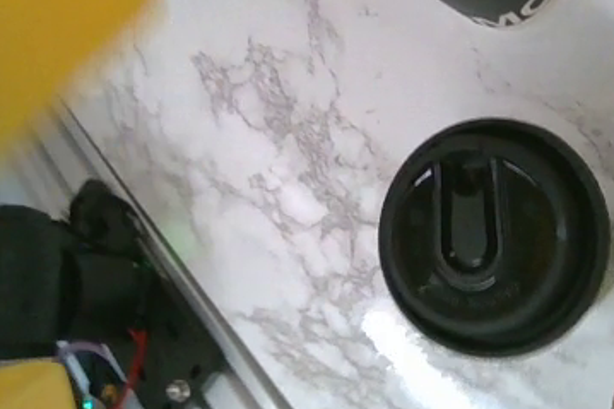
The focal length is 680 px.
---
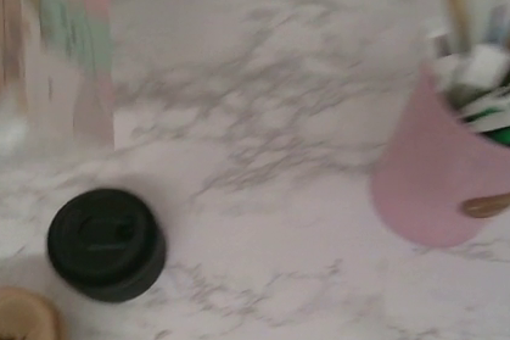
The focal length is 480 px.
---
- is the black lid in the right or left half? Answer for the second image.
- left
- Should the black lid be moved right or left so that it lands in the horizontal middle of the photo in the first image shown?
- left
